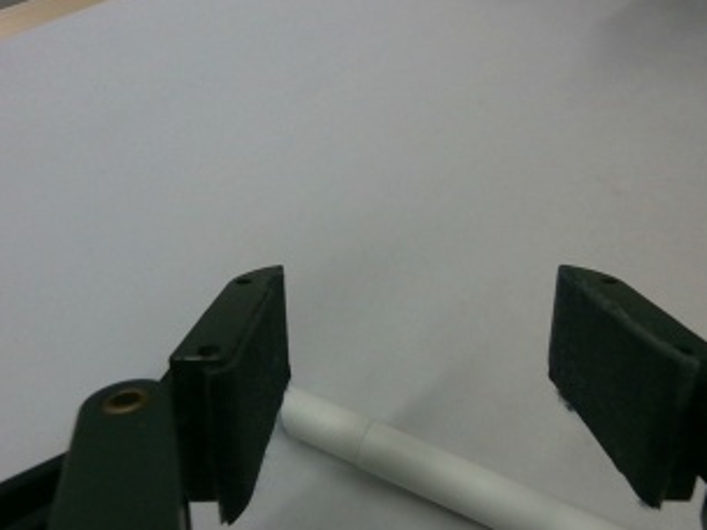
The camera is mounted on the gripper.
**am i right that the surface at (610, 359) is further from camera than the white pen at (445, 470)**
no

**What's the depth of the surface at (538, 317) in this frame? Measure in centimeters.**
~16.6 centimeters

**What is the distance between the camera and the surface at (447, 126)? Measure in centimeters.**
~23.1 centimeters

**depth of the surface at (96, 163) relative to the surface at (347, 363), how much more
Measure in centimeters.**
~7.0 centimeters

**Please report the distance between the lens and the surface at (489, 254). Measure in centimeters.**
~18.4 centimeters

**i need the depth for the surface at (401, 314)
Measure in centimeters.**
~17.0 centimeters

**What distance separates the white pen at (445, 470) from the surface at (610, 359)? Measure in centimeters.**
~6.2 centimeters

